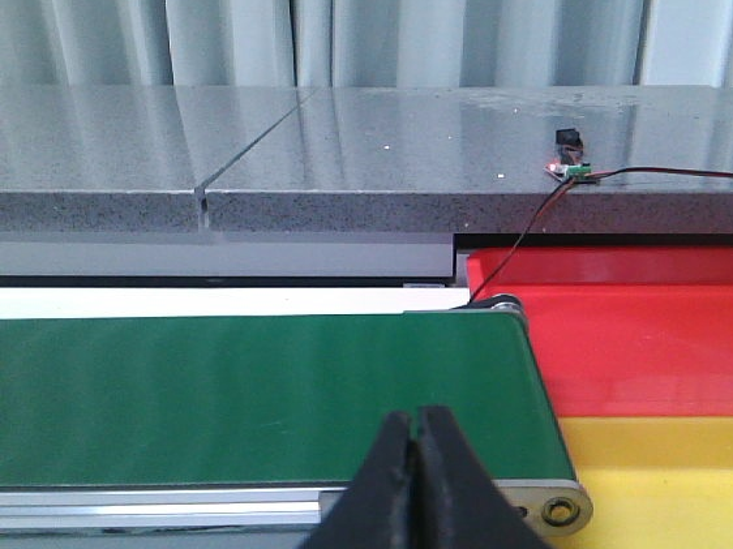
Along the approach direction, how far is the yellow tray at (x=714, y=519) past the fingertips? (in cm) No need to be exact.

18 centimeters

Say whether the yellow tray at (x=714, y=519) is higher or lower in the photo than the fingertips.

lower

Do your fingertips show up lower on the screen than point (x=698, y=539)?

no

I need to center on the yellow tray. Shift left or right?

right

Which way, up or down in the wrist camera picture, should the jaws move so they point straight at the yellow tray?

down

